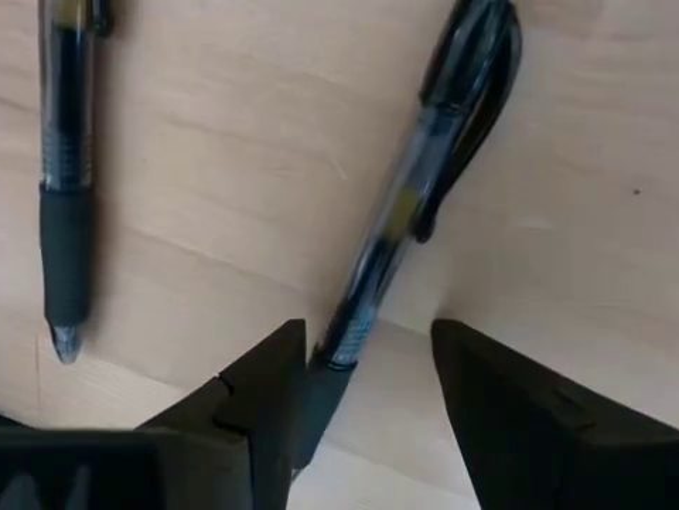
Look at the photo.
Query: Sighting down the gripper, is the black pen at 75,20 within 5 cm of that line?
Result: No
